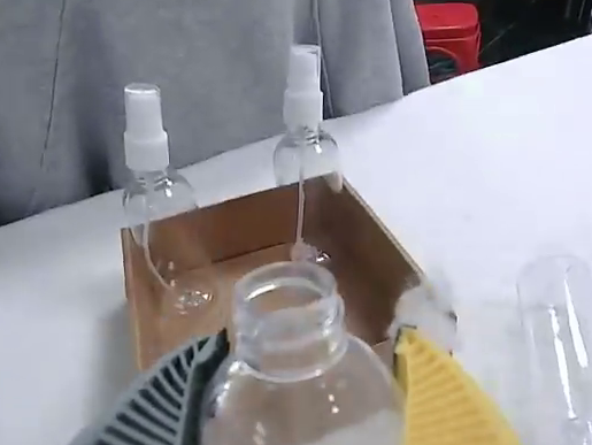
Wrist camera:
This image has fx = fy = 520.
What depth would a depth sensor at the camera report for point [444, 33]?
A) 156.3 cm
B) 285.6 cm
C) 85.5 cm
D) 521.8 cm
A
If you measured from the camera, would point [529, 147] or point [487, 245] be closer?
A) point [529, 147]
B) point [487, 245]
B
At what distance from the camera does point [185, 207] appear?
A) 47.5 cm
B) 31.5 cm
B
Would point [39, 104] be more than 70 cm from the camera in this shot?
A) No
B) Yes
A
point [181, 124] further from lens than point [276, 222]
A) No
B) Yes
B
Q: distance between point [487, 245] and point [444, 33]?
A) 471.5 cm
B) 253.8 cm
C) 136.6 cm
C
